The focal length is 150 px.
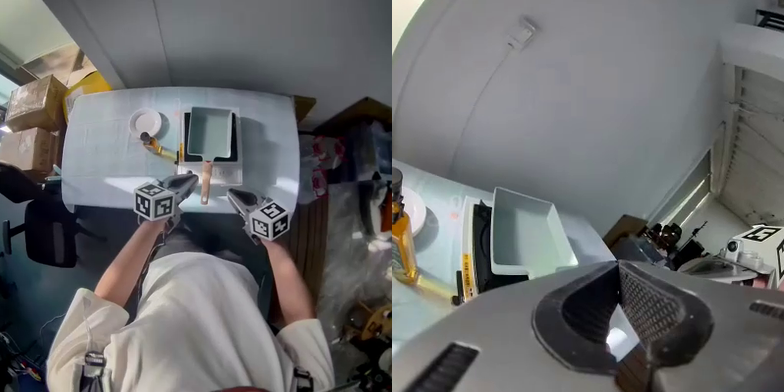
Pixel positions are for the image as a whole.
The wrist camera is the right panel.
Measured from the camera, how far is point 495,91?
1.443ft

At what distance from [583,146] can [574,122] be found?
0.140 m

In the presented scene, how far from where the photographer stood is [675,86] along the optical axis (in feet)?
2.324

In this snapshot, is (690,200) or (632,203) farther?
(690,200)

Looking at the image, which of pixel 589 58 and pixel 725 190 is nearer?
pixel 589 58

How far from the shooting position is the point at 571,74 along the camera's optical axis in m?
0.506

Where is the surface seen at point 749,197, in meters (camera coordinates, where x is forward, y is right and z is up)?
(2.308, 3.852, -0.058)

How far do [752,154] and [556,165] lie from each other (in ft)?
8.978

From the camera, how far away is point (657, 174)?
123.4 centimetres

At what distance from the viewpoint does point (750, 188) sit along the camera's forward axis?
2069mm

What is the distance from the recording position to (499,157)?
60.2cm

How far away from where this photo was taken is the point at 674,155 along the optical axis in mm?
1182

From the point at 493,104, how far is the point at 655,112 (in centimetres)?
86.8

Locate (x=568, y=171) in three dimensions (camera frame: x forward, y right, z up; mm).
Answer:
(808, -108, 133)

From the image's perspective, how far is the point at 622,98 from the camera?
2.166 ft

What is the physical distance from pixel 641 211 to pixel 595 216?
61.4 centimetres

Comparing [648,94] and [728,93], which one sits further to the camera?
[728,93]
